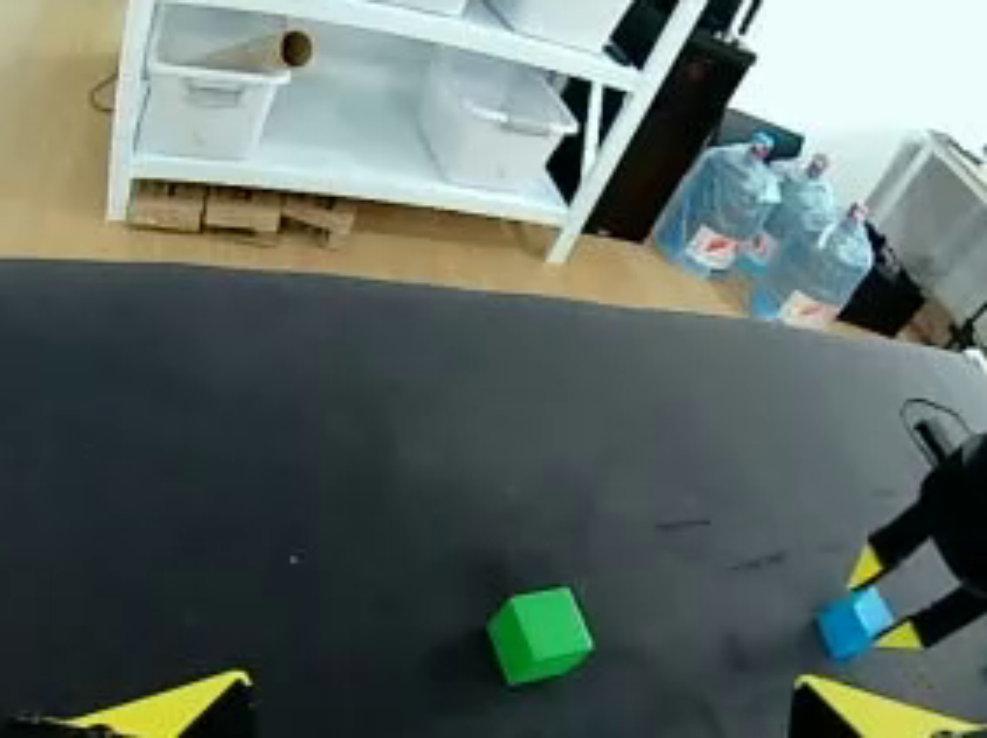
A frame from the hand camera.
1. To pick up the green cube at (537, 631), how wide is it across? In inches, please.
~1.6 inches
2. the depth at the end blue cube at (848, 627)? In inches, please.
~14.9 inches
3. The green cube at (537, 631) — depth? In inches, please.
~11.6 inches
